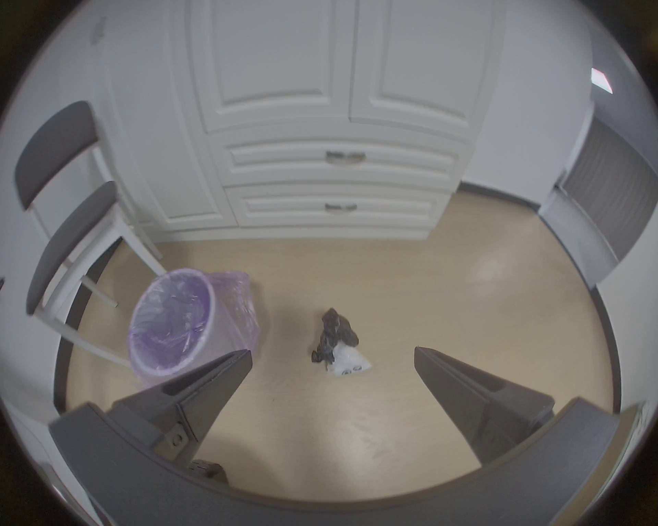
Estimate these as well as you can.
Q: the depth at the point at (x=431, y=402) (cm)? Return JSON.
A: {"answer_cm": 36.7}
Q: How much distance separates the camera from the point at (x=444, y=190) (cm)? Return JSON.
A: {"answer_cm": 52.5}
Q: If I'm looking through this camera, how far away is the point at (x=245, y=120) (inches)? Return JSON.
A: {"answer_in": 14.2}
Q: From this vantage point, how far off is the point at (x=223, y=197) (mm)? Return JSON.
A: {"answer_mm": 546}
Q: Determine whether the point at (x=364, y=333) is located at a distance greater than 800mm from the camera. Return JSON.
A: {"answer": false}
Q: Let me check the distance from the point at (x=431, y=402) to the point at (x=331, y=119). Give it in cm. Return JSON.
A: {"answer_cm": 79.8}
